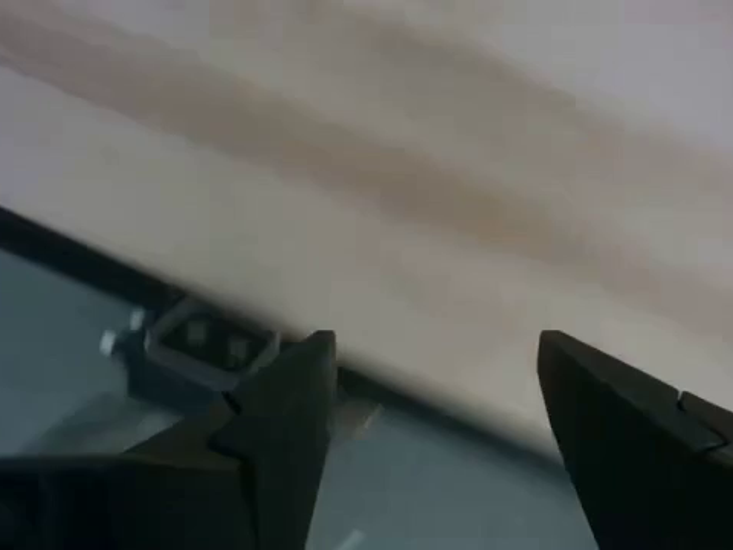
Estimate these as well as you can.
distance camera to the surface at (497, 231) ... 20.2 cm
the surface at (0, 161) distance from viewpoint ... 23.9 cm
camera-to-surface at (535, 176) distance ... 19.4 cm
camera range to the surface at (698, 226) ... 18.6 cm
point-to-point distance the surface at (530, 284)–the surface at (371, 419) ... 9.7 cm
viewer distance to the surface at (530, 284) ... 20.5 cm
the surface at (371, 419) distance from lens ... 23.6 cm
